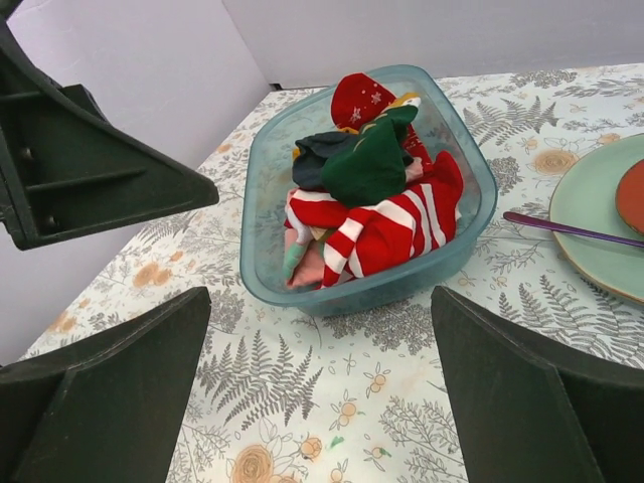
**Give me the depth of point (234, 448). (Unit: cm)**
35.6 cm

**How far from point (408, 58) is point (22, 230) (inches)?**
25.2 in

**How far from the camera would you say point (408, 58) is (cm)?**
65.7 cm

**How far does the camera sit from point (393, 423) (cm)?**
31.6 cm

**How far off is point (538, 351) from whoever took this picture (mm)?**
85 mm

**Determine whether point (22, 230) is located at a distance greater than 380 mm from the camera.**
No

